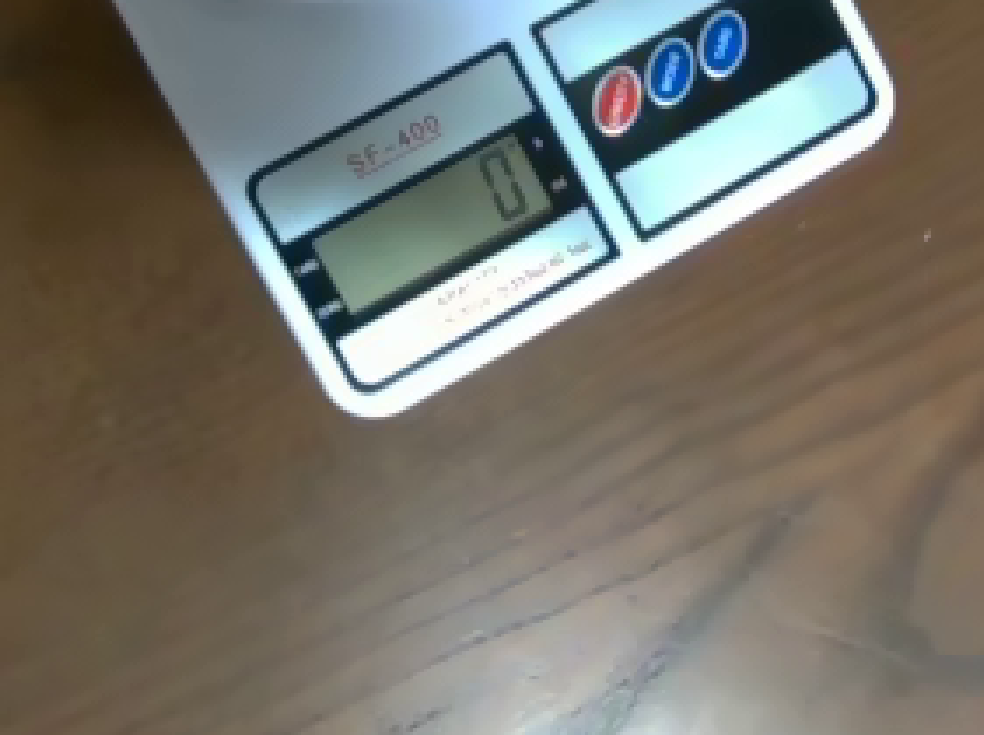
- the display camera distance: 257 mm.
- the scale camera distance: 258 mm.
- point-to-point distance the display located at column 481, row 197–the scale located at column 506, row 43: 35 mm.
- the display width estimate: 19 mm.
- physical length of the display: 51 mm.
